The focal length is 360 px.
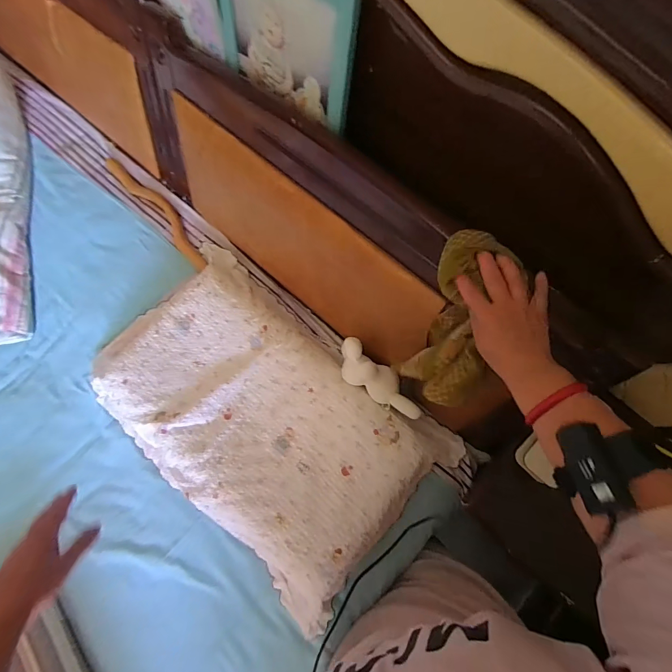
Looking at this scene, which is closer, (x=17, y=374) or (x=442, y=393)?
(x=442, y=393)

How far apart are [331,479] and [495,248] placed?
0.447 m

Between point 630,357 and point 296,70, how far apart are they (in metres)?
0.579

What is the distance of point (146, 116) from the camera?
0.778 m

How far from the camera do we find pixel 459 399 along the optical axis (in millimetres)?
445

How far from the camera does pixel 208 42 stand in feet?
1.954

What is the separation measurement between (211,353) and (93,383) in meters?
0.251

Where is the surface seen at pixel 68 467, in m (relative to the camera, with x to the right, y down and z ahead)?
(-0.552, 0.273, 0.743)

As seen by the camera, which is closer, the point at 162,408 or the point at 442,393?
the point at 442,393

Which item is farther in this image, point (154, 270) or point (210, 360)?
point (154, 270)

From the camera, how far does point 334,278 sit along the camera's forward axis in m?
0.628

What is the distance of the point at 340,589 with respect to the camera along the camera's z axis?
62.3 cm

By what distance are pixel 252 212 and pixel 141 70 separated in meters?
0.347

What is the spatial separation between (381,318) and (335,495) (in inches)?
12.36

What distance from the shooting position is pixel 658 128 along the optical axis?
31.7 centimetres

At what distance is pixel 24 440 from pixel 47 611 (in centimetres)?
33.1

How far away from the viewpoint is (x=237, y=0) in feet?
1.690

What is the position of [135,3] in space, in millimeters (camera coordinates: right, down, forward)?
(-321, -533, 601)

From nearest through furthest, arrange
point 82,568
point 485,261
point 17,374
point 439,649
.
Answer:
point 439,649 → point 485,261 → point 82,568 → point 17,374

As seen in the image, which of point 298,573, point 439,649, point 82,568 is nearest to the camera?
point 439,649

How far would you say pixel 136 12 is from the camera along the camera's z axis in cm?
61.3

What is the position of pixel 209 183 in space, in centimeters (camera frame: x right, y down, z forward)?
(-24.7, -29.8, 72.1)

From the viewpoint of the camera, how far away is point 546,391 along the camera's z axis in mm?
367
